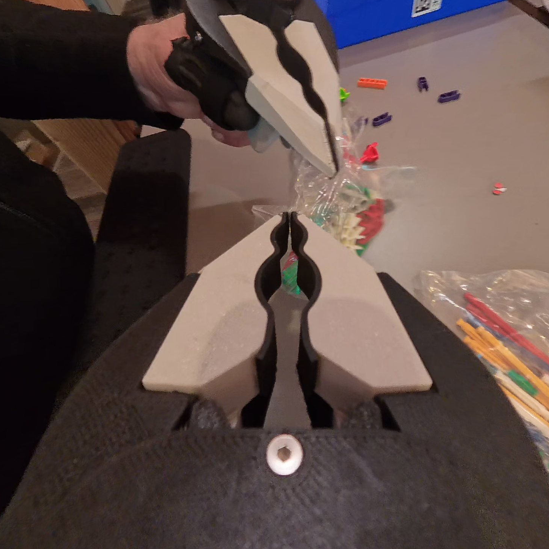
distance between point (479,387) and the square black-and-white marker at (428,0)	559 mm
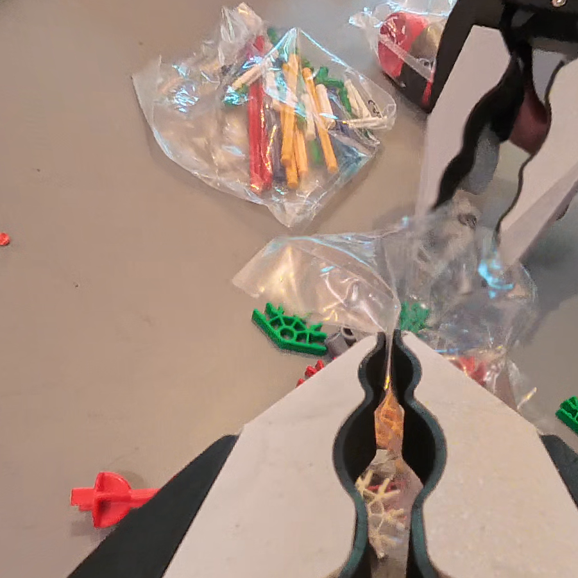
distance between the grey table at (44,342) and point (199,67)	197 mm
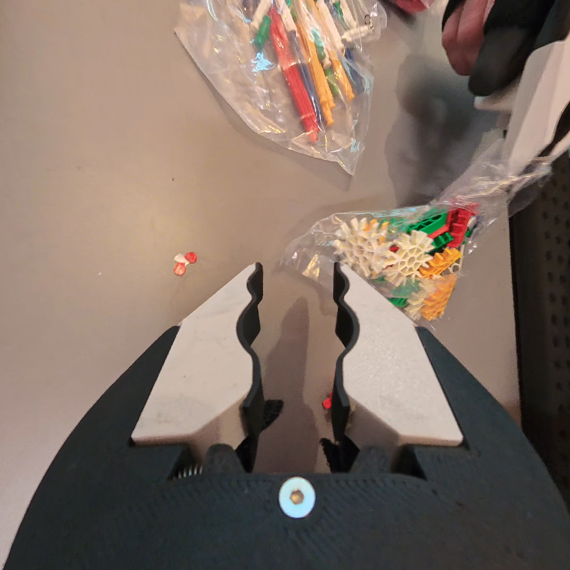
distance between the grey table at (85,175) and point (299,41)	160 mm
